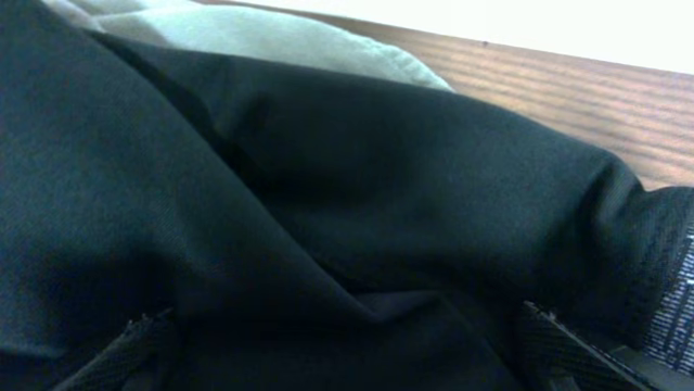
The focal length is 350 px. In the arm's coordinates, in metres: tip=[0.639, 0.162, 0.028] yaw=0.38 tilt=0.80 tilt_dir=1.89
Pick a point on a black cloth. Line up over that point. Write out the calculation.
Black cloth: at (343, 212)
Spot straight below the gripper: (346, 320)
Offset right in the picture: about -0.001 m
Offset up in the picture: about 0.033 m
Picture right, in the arm's axes = (cos(yaw), sin(yaw)) = (cos(0.38), sin(0.38)) = (0.929, 0.371)
Picture up, in the arm's axes = (-sin(yaw), cos(yaw)) = (-0.371, 0.929)
Move = offset right * picture right + offset up * picture up = -0.001 * (0.929, 0.371) + 0.033 * (-0.371, 0.929) = (-0.013, 0.030) m
Target = tip + move = (0.639, 0.162) + (-0.013, 0.030) = (0.626, 0.192) m
Distance to move = sqrt((-0.013)^2 + 0.030^2) = 0.033 m
Lined up before the move (within 0.02 m)? 0.033 >= 0.02, so no
